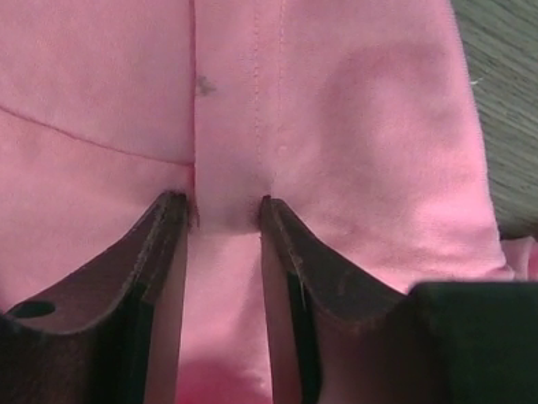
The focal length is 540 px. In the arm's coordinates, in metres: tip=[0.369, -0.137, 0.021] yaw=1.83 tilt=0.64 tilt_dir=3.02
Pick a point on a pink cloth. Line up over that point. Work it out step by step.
Pink cloth: at (70, 15)
Where the gripper would land: (221, 208)
Offset right in the picture: about -0.036 m
Offset up in the picture: about 0.052 m
Picture right, in the arm's axes = (cos(yaw), sin(yaw)) = (cos(1.83), sin(1.83)) = (-0.256, 0.967)
Picture up, in the arm's axes = (-sin(yaw), cos(yaw)) = (-0.967, -0.256)
Move = offset right * picture right + offset up * picture up = -0.036 * (-0.256, 0.967) + 0.052 * (-0.967, -0.256) = (-0.041, -0.048) m
Target = tip + move = (0.369, -0.137) + (-0.041, -0.048) = (0.328, -0.185) m
Distance to move = sqrt((-0.041)^2 + (-0.048)^2) = 0.063 m
Lined up to begin with (within 0.02 m)? 0.063 >= 0.02, so no
